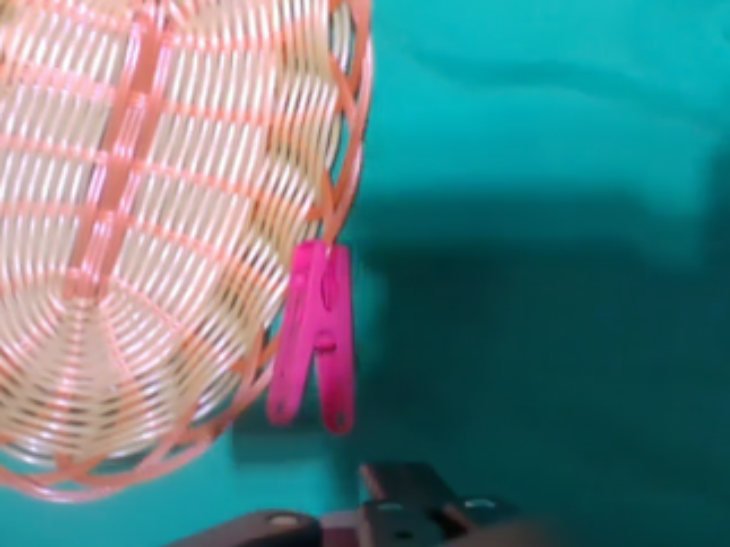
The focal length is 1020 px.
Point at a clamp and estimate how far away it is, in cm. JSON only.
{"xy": [313, 337], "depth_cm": 30.2}
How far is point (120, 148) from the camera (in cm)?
33.5
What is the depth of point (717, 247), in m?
0.335
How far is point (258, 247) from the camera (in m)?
0.335
